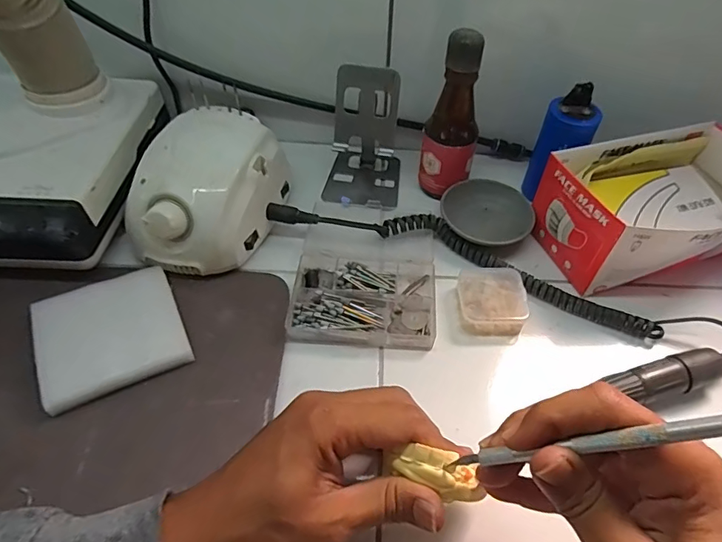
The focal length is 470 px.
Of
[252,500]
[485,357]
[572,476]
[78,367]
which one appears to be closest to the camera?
[572,476]

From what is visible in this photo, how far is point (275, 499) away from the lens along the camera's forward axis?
0.238 meters

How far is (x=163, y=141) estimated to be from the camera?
414 millimetres

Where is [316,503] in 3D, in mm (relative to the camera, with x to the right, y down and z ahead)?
(-22, 117, 240)

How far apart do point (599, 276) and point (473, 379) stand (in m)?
0.142

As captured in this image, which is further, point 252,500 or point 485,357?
point 485,357

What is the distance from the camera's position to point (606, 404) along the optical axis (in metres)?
0.194

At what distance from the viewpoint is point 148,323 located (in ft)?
1.197

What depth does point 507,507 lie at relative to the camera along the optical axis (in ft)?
0.970

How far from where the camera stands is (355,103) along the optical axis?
1.491 feet

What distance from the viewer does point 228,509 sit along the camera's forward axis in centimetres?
23.8

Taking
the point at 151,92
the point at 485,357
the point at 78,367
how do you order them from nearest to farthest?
the point at 78,367, the point at 485,357, the point at 151,92

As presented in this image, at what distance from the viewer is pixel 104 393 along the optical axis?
341 mm

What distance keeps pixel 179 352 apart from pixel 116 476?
0.086 metres

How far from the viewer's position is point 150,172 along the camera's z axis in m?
0.392

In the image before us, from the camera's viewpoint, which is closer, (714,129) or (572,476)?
(572,476)

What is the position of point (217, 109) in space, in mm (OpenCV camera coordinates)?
(-129, -146, 441)

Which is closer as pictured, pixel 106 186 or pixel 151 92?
pixel 106 186

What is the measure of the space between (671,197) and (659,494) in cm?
33.9

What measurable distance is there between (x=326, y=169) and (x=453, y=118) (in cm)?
15.2

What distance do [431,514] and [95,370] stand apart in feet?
0.813

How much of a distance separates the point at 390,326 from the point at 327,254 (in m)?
0.092

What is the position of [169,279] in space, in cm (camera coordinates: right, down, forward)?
(-15.6, 0.7, 40.4)
